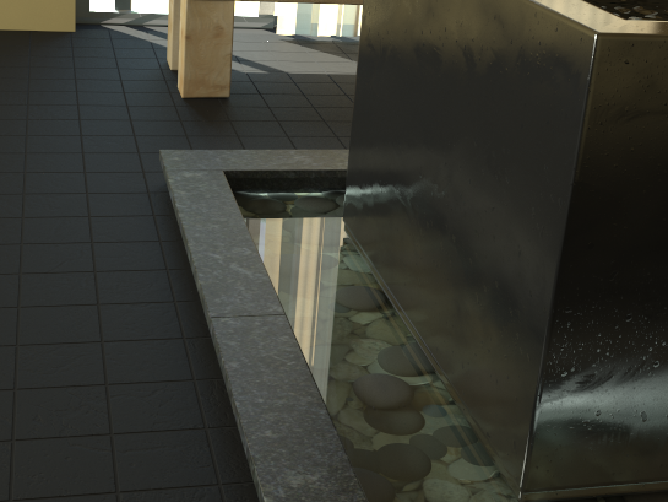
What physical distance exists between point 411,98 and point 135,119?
1.47 meters

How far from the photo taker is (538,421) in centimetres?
162

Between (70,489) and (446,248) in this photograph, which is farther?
(446,248)

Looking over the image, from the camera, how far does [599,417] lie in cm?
165

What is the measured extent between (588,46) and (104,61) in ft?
9.29

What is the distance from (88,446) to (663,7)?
4.76ft

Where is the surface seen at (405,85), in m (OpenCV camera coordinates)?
(0.14, -0.33, 2.13)

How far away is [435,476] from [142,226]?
44.1 inches

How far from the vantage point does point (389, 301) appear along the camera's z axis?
2.30 metres

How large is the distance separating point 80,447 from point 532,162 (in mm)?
840

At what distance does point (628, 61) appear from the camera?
1414mm

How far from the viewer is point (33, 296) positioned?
7.26ft

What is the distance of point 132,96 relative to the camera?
3.57 m

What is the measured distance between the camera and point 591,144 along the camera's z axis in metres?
1.45

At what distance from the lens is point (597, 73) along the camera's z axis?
1.41 m

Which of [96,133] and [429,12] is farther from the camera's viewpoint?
[96,133]

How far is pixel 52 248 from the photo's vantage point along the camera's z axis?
243 centimetres

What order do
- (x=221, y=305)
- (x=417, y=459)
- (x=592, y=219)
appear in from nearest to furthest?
(x=592, y=219), (x=417, y=459), (x=221, y=305)

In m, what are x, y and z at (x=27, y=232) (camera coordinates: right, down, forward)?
(-0.71, -0.04, 2.50)

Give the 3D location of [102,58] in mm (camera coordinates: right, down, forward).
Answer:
(-863, -716, 3994)

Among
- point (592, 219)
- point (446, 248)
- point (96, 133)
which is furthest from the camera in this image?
point (96, 133)

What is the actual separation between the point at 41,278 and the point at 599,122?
1.31 metres

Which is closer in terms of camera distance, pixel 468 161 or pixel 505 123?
pixel 505 123
